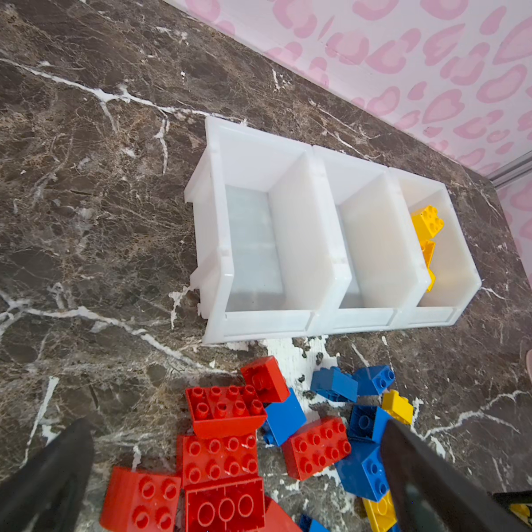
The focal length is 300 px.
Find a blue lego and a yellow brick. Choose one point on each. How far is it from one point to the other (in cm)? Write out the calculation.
Blue lego: pixel (334, 385), depth ≈ 28.8 cm
Yellow brick: pixel (397, 405), depth ≈ 33.5 cm
Gap in the image plane ≈ 9.4 cm
Depth gap = 33.5 - 28.8 = 4.7 cm
Distance = √(gap in the image plane² + depth gap²) = √(9.4² + 4.7²) = 10.5 cm
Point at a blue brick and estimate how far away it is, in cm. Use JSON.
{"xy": [361, 468], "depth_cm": 27.0}
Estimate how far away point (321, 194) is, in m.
0.29
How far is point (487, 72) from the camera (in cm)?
52.9
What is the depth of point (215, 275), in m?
0.23
